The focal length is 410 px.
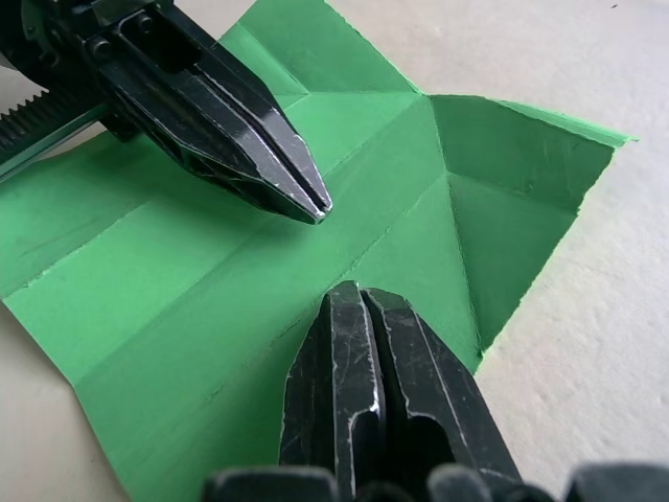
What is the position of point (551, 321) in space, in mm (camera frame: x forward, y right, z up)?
(104, 56, -19)

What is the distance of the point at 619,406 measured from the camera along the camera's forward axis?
0.292 feet

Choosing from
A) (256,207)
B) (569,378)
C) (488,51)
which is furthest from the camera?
(488,51)

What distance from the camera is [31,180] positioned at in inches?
5.11

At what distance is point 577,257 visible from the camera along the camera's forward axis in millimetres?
112

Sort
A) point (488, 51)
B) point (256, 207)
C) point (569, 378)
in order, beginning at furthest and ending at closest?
point (488, 51) → point (256, 207) → point (569, 378)

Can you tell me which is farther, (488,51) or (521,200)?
(488,51)

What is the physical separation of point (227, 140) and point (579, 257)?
0.100 metres

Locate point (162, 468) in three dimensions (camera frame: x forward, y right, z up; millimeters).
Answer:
(89, -38, -48)

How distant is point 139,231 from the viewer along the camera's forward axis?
4.71 inches

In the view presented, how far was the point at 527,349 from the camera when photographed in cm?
10.1

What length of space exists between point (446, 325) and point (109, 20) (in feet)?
0.395

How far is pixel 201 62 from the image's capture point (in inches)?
4.38

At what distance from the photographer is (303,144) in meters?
0.111

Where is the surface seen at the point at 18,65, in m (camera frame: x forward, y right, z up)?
(0.119, -0.092, 0.053)

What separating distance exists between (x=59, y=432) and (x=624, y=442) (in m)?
0.126

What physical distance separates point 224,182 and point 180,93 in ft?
0.082

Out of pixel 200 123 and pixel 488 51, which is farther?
pixel 488 51

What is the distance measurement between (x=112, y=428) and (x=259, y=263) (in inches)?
2.05

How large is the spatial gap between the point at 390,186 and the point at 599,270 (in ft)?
0.202

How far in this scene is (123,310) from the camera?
10.7cm

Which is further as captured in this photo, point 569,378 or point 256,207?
point 256,207

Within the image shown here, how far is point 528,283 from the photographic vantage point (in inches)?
4.14
